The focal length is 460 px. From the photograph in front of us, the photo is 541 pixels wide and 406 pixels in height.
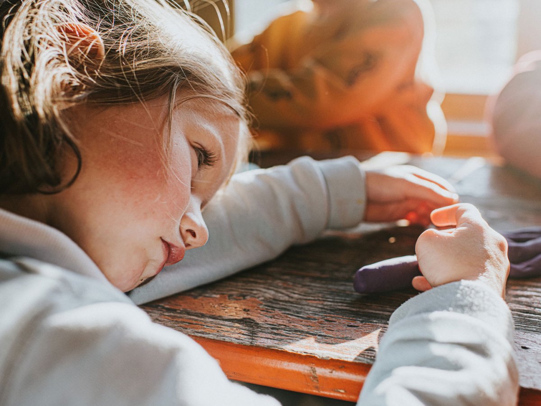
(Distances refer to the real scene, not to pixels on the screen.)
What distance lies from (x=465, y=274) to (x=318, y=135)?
0.80m

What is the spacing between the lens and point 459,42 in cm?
188

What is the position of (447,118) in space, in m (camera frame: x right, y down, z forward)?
(0.75, -0.35, 1.92)

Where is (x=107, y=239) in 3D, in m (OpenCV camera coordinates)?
(-0.10, 0.02, 0.28)

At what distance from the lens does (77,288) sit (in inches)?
9.2

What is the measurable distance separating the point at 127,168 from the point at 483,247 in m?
0.24

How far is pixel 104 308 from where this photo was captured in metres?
0.23

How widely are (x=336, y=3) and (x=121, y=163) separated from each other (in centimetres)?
96

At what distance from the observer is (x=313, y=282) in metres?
0.39

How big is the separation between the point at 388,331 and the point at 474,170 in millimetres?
596

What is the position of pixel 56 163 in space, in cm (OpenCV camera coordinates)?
(-12, -2, 26)

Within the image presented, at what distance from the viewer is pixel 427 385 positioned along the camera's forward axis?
23 centimetres

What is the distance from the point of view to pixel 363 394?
9.8 inches

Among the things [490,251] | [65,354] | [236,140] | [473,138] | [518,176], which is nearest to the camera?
[65,354]

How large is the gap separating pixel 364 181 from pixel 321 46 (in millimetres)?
605

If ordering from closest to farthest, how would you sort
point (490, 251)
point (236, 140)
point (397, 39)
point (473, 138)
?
point (490, 251) → point (236, 140) → point (397, 39) → point (473, 138)

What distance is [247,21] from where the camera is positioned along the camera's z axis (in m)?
1.64

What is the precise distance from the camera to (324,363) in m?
0.28

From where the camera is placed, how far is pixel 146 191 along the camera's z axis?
289 millimetres

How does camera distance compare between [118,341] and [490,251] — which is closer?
[118,341]

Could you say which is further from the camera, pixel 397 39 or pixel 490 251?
pixel 397 39

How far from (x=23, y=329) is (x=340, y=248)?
330 millimetres

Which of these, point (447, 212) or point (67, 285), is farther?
point (447, 212)
